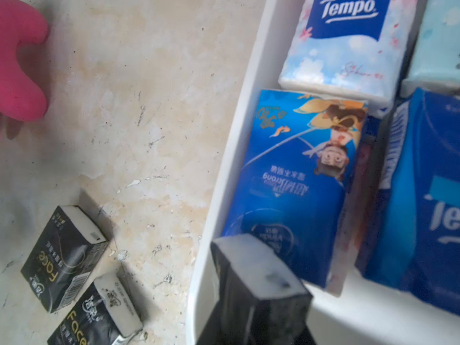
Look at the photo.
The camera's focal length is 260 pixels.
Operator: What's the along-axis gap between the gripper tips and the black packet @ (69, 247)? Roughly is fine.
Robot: 8 cm.
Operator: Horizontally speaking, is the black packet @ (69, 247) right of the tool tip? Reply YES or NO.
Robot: NO.
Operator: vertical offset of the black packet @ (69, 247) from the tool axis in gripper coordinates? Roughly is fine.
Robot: Down 5 cm.
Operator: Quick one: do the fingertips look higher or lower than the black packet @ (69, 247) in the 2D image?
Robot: Lower.
